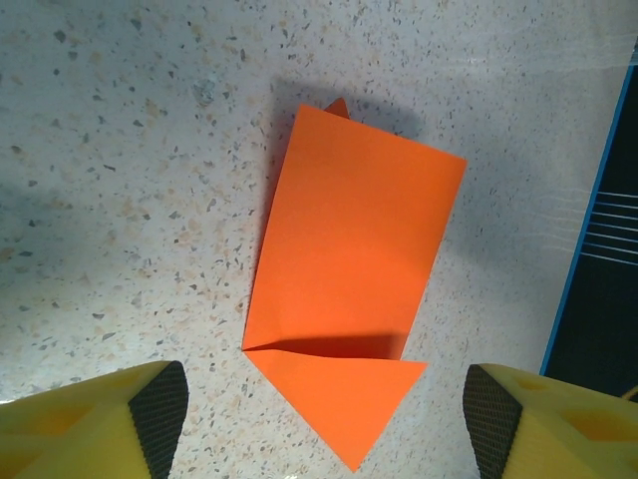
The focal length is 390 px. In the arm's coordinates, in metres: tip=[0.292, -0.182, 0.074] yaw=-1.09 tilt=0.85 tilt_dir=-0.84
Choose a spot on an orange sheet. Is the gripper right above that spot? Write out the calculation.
Orange sheet: at (362, 205)
Going straight down, the gripper lands at: (188, 301)
Gap right in the image ≈ 0.072 m
Gap up in the image ≈ 0.026 m
Image right, in the arm's axes = (cos(yaw), sin(yaw)) = (cos(-1.09), sin(-1.09)) = (0.462, -0.887)
Image up, in the arm's axes = (-sin(yaw), cos(yaw)) = (0.887, 0.462)
Move = gap right * image right + gap up * image up = 0.072 * (0.462, -0.887) + 0.026 * (0.887, 0.462) = (0.056, -0.052) m
New position = tip + move = (0.292, -0.182) + (0.056, -0.052) = (0.348, -0.234) m
Distance to move = sqrt(0.056^2 + (-0.052)^2) = 0.076 m
Lined up (within 0.02 m)? 0.076 >= 0.02, so no
